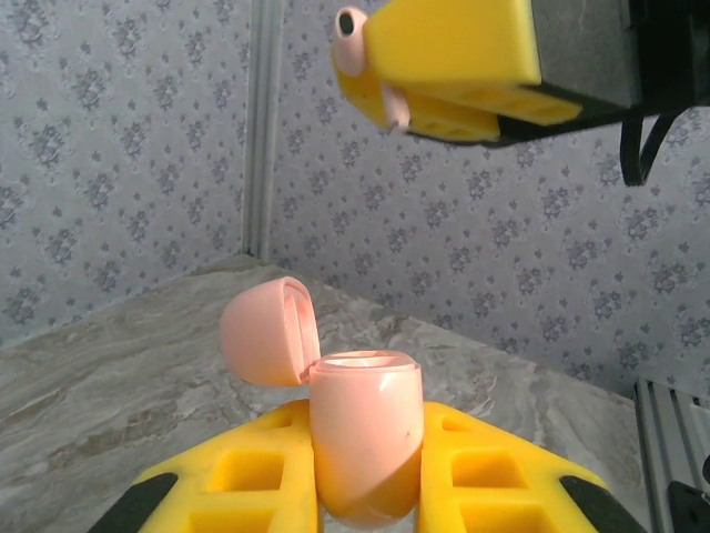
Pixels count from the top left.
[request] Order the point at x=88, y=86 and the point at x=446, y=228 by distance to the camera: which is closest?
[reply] the point at x=88, y=86
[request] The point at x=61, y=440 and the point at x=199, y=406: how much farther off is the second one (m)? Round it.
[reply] around 0.07m
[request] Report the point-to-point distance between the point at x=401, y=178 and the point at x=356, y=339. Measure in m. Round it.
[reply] around 0.28m
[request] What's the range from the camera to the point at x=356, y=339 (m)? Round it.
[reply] around 0.64m
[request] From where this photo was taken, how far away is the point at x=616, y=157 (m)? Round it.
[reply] around 0.59m
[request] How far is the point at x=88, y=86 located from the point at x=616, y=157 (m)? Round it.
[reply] around 0.70m
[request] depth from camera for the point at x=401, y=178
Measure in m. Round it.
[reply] around 0.74m
